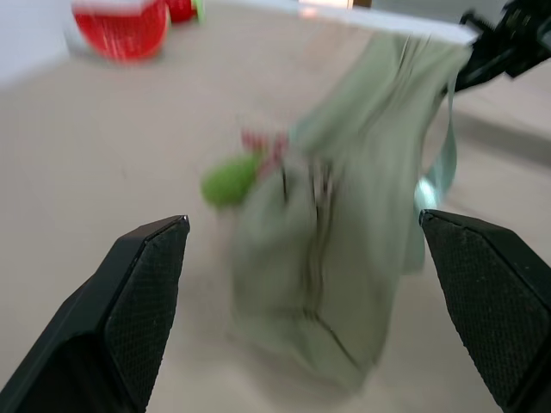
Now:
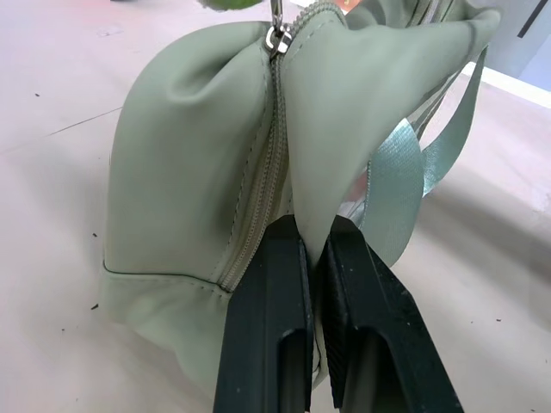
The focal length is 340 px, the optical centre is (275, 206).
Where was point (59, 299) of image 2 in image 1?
[197, 343]
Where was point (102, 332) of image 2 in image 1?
[233, 360]
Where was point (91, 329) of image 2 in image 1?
[225, 360]
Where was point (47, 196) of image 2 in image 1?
hidden
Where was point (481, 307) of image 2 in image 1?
hidden
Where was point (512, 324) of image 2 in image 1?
hidden
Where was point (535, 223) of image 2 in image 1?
out of view
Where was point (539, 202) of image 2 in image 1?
out of view
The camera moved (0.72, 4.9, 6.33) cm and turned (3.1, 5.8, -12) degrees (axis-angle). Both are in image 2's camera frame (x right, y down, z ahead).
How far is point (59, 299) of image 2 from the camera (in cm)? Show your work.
Match in image 1: (197, 343)
Lens distortion: small
Corrected for the turn = (197, 343) rotated by (-3.1, -5.8, 12) degrees = (127, 346)
Parallax in x = 127 - 59 = 68 px
Pixels from centre = 127 - 275 = -148 px
Depth = (focal length * move right - pixels from centre * move ahead) / parallax = (340 * 0.72 - (-148) * 6.33) / 68 = (244.8 - (-936.84)) / 68 = 1181.64 / 68 = 17.4 cm
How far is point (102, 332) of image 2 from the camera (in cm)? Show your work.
Match in image 1: (233, 360)
Lens distortion: small
Corrected for the turn = (233, 360) rotated by (-3.1, -5.8, 12) degrees = (161, 370)
Parallax in x = 161 - 102 = 59 px
Pixels from centre = 161 - 275 = -114 px
Depth = (focal length * move right - pixels from centre * move ahead) / parallax = (340 * 0.72 - (-114) * 6.33) / 59 = (244.8 - (-721.62)) / 59 = 966.42 / 59 = 16.4 cm
